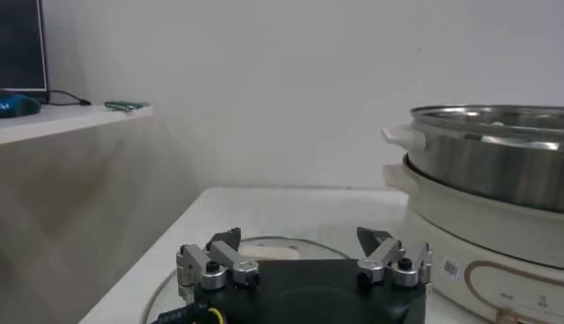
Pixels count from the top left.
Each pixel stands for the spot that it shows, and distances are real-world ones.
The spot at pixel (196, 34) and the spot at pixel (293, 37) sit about 22.0 cm from each other.
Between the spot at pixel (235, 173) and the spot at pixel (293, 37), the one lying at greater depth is the spot at pixel (235, 173).
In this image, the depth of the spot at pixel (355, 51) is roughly 63.7 cm.
